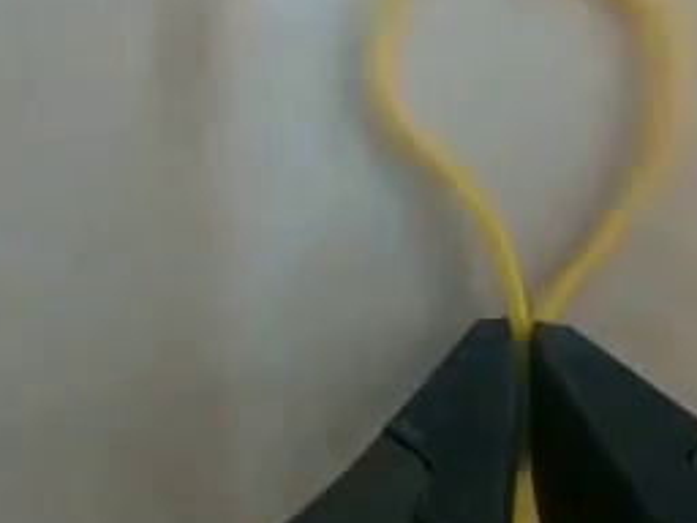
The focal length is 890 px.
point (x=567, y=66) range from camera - 4.3 in.
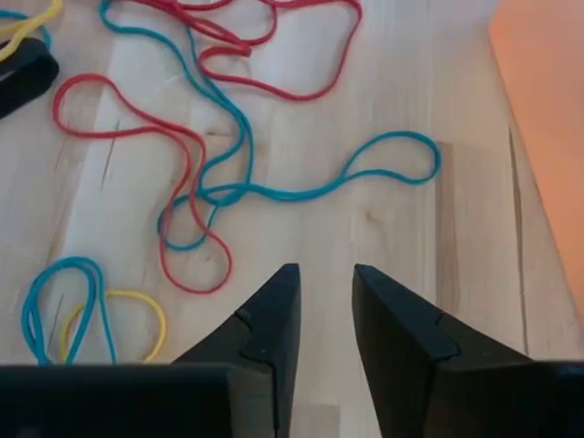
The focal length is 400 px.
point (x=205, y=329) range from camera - 7.0 in.
